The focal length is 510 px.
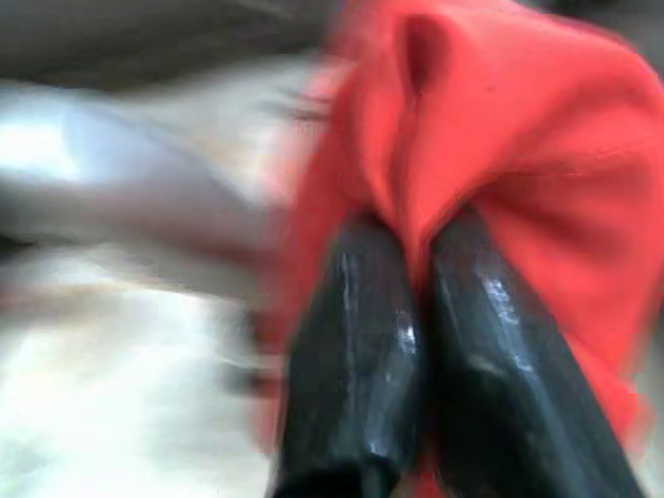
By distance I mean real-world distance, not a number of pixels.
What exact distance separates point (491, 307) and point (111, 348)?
907mm

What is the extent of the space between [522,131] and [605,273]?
0.115 ft

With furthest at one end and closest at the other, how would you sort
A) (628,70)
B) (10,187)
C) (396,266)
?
(10,187)
(628,70)
(396,266)

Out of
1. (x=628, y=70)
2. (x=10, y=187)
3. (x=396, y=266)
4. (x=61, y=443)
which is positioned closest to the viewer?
(x=396, y=266)

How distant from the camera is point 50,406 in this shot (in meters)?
0.833

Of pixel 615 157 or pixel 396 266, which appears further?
pixel 615 157

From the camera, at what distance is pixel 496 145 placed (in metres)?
0.079

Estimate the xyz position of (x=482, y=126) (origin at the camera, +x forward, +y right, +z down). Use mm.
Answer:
(76, 23, -19)

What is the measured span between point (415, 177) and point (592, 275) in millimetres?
48

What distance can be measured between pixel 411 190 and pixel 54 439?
0.920m

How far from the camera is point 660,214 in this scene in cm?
9.1

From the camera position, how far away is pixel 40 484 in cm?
79.3

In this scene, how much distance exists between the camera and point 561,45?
0.080 meters

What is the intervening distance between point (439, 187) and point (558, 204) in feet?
0.105

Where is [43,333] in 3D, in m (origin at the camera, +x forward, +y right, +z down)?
(0.888, -0.501, 0.146)

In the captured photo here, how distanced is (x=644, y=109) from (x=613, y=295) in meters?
0.035

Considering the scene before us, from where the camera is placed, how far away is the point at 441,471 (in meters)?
0.064

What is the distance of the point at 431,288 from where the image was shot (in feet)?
0.205

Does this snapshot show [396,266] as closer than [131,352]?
Yes

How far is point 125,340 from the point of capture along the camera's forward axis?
34.23 inches

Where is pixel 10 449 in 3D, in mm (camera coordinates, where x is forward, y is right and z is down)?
(814, -505, 315)

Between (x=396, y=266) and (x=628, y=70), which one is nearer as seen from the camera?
(x=396, y=266)

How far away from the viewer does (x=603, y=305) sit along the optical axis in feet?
0.318
